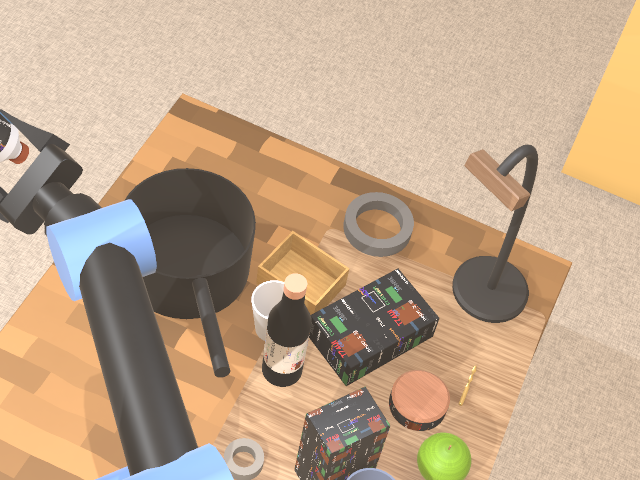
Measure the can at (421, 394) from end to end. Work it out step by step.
Physical size ≈ 8.8 cm
Endpoints: (406, 426), (432, 373)
Size in pixels = √((432 - 406)² + (426 - 373)²) = 59 px
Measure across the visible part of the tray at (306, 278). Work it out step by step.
Physical size ≈ 11.7 cm
Endpoints: (270, 254), (334, 296)
Size in pixels = √((334 - 270)² + (296 - 254)²) = 77 px
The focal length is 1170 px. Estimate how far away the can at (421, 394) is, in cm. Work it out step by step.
Depth = focal length × physical size / size in pixels = 1170 × 8.8 / 59 = 174.5 cm
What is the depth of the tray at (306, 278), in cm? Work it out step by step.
Depth = focal length × physical size / size in pixels = 1170 × 11.7 / 77 = 177.8 cm
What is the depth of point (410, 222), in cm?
186.1
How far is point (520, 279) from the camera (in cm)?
182.6
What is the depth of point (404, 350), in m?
1.738
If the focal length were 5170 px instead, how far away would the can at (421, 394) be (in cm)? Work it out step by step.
Depth = focal length × physical size / size in pixels = 5170 × 8.8 / 59 = 771.1 cm
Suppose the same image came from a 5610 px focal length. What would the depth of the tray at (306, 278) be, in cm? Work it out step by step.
Depth = focal length × physical size / size in pixels = 5610 × 11.7 / 77 = 852.4 cm
